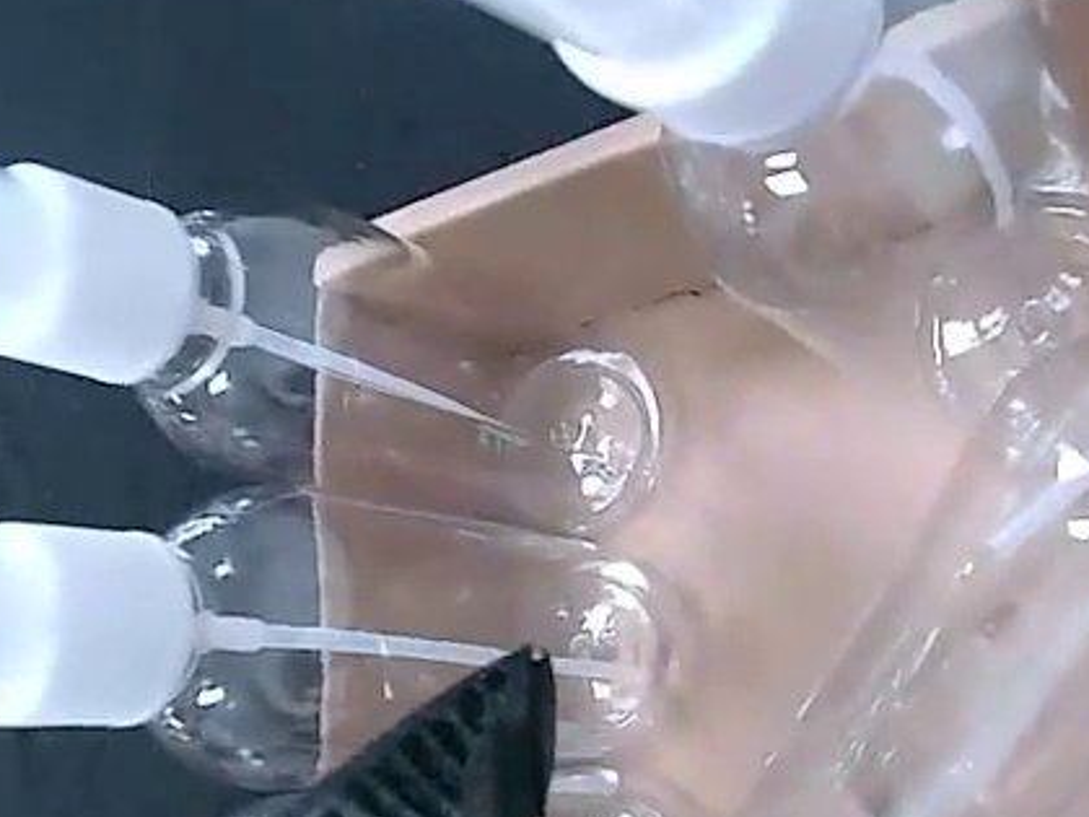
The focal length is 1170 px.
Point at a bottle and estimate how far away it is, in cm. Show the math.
Location: (257, 330)
Edge pixels: (214, 460), (260, 218)
Size in the image = sqrt((260 - 214)**2 + (460 - 218)**2) = 246 px
Actual size ~ 3.5 cm
Distance from the camera = focal length * actual size / size in the image = 1170 * 3.5 / 246 = 16.6 cm
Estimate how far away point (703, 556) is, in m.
0.224
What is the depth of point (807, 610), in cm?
21.0
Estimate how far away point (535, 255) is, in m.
0.212
